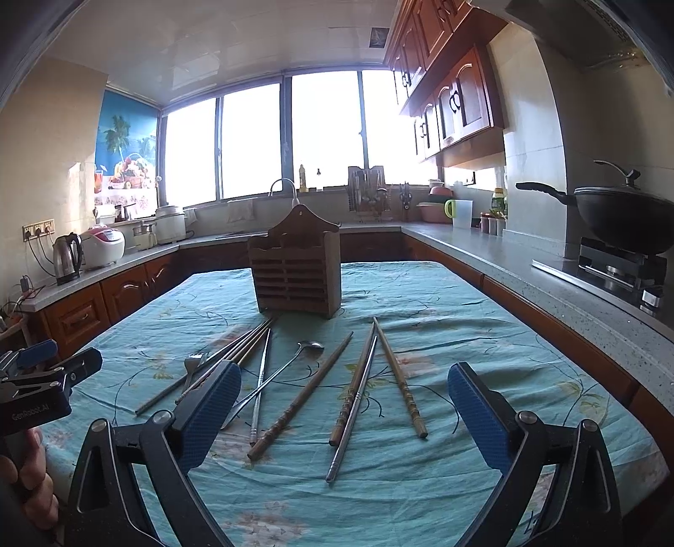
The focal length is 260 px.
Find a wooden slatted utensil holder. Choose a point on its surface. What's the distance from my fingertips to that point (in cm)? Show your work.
Where the fingertips would meet: at (344, 360), depth ≈ 12.9 cm
Wooden slatted utensil holder: at (295, 276), depth ≈ 40.6 cm
Ahead = object depth - fingertip depth = 40.6 - 12.9 = 27.7 cm
Right of the fingertips ≈ -7.5 cm
Down from the fingertips ≈ -5.6 cm
Total distance = sqrt(ahead^2 + right^2 + down^2) = sqrt(27.7^2 + (-7.5)^2 + (-5.6)^2) = 29.2 cm
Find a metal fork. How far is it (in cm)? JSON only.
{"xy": [192, 365], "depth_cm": 26.8}
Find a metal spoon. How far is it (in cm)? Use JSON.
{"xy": [311, 345], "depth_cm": 32.2}
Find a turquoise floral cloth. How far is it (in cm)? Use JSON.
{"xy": [442, 303], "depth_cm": 43.3}
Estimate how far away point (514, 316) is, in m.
0.40
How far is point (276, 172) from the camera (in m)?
1.99
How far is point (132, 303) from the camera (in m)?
1.01
